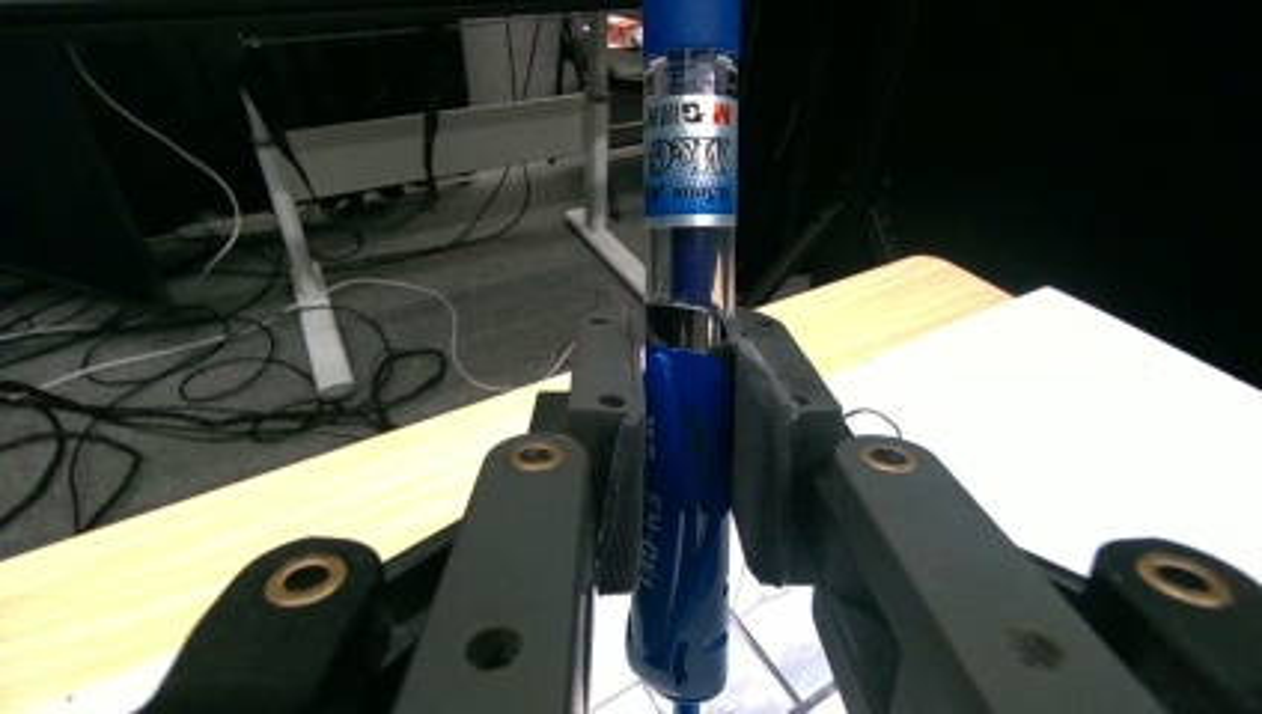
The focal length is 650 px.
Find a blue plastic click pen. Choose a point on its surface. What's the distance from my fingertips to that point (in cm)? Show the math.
Where the fingertips would meet: at (689, 368), depth ≈ 11.2 cm
Blue plastic click pen: at (677, 629), depth ≈ 10.1 cm
Ahead = object depth - fingertip depth = 10.1 - 11.2 = -1.1 cm
Right of the fingertips ≈ -0.3 cm
Down from the fingertips ≈ 4.1 cm
Distance = √(ahead² + right² + down²) = √((-1.1)² + (-0.3)² + 4.1²) = 4.3 cm
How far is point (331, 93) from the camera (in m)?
1.39
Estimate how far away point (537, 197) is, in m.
2.01
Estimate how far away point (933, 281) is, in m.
0.51
